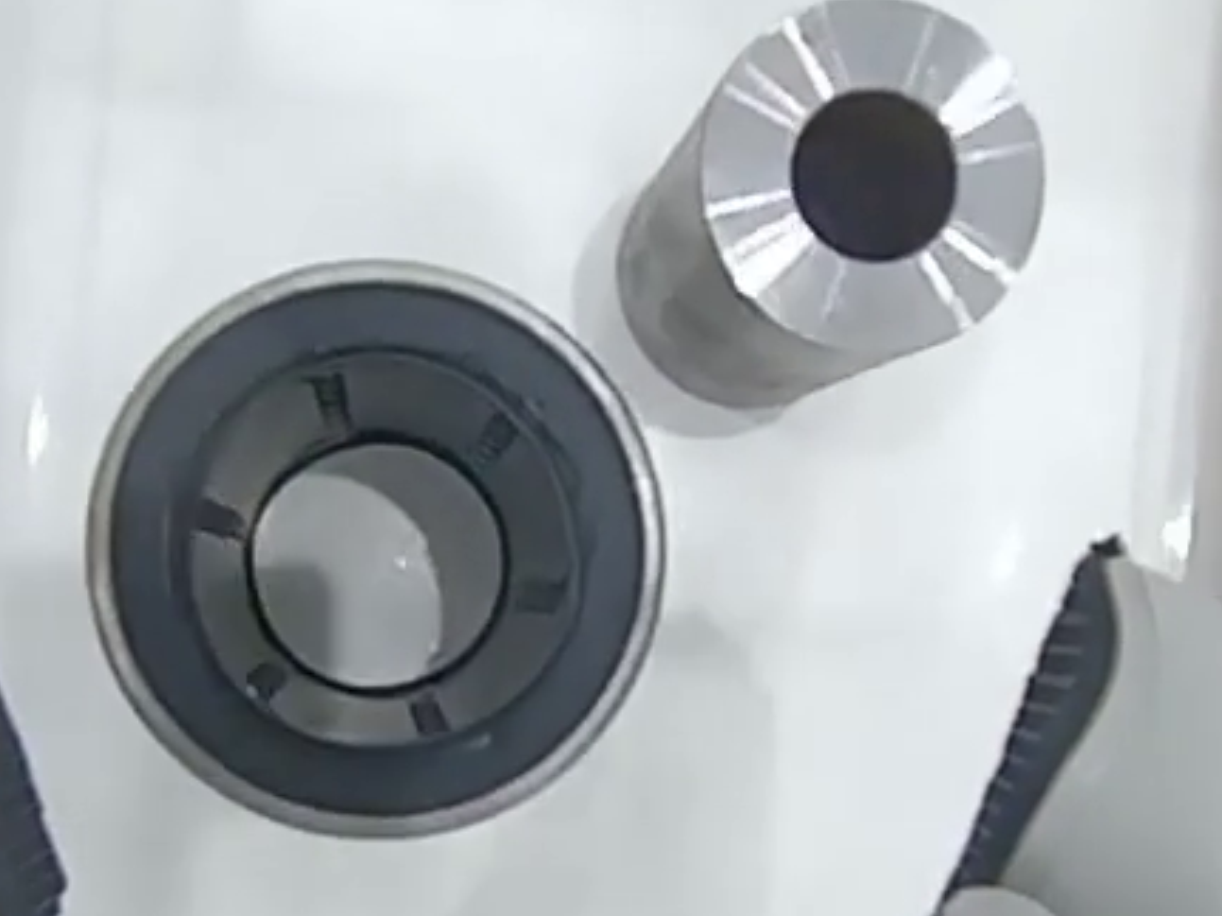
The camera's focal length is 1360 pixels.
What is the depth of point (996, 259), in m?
0.144
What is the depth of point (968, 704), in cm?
19.9
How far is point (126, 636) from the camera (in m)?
0.118
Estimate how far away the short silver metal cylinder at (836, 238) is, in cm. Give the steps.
True size ≈ 3.6 cm
Endpoints: (761, 34), (882, 361)
Size in the image = √((882 − 761)² + (361 − 34)²) = 349 px
Distance from the camera = focal length × true size ÷ size in the image = 1360 × 3.6 ÷ 349 = 14.0 cm
